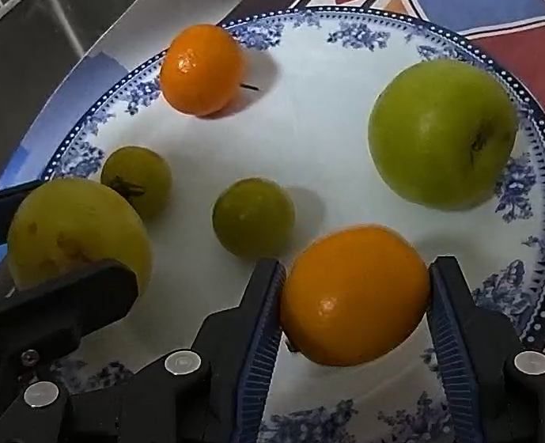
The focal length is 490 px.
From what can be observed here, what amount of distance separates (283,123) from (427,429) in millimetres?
137

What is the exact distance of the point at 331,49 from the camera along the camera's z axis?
8.58 inches

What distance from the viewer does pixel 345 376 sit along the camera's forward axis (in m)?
0.141

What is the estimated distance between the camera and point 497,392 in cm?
7.3

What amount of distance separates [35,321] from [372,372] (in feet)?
0.310

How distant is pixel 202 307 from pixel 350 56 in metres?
0.129

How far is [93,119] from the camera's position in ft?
0.746

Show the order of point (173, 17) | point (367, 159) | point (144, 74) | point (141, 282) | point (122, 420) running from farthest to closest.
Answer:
point (173, 17)
point (144, 74)
point (367, 159)
point (141, 282)
point (122, 420)

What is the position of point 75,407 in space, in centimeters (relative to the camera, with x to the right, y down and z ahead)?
(-3.7, 3.5, 8.1)

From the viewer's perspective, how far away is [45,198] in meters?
0.146

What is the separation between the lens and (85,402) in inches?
3.25

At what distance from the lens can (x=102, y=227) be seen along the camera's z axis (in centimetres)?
14.7

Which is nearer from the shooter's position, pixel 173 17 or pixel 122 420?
pixel 122 420

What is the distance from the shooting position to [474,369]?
7.8 centimetres

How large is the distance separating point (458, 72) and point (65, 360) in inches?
6.52

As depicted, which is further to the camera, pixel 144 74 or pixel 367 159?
pixel 144 74

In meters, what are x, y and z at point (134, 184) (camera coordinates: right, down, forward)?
(-0.052, -0.012, 0.179)

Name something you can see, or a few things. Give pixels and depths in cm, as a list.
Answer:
- small orange citrus [201,69]: 19.7 cm
- green apple [443,132]: 13.5 cm
